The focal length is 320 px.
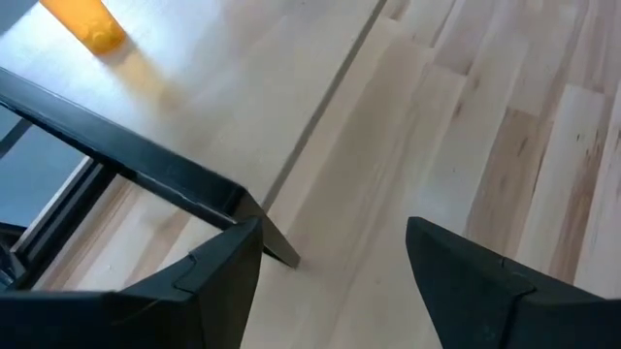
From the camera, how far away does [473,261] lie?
0.073 m

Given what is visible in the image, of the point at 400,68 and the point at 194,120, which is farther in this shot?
the point at 400,68

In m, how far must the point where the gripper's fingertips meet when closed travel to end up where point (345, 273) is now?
0.173

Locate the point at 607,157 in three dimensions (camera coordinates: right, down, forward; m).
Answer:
(0.265, -0.018, 0.279)

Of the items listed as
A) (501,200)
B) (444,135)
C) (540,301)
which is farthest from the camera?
(444,135)

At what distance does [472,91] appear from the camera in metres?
0.315

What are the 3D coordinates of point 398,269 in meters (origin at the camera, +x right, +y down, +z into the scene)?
(0.073, 0.078, 0.267)

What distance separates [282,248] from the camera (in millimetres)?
195

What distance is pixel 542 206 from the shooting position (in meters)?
0.271

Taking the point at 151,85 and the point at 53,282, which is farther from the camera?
the point at 53,282

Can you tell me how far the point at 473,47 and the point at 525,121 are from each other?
97 millimetres

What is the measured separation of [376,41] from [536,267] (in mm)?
268

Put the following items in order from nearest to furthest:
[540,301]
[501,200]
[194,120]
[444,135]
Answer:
[540,301] < [194,120] < [501,200] < [444,135]

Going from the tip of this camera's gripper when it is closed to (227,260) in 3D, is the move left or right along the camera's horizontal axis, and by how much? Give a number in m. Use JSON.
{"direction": "left", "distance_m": 0.029}

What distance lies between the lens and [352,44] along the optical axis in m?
0.165

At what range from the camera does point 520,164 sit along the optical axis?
0.285 meters

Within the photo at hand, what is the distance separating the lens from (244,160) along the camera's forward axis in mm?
145

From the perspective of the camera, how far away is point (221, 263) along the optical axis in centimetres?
6.9

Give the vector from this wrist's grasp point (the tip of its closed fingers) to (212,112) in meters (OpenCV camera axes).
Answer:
(-0.060, -0.051, 0.046)

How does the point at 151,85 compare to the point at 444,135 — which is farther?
the point at 444,135

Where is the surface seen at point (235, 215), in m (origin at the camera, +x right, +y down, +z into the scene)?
(-0.026, 0.013, 0.105)

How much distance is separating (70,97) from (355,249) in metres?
0.226

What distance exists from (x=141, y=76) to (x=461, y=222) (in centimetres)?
26.4

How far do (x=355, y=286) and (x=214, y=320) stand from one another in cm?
21.9

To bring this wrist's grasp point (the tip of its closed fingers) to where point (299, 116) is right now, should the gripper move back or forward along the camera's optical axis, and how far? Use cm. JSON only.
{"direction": "forward", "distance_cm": 4.2}

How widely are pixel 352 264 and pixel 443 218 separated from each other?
90mm

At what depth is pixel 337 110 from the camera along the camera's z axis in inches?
12.66
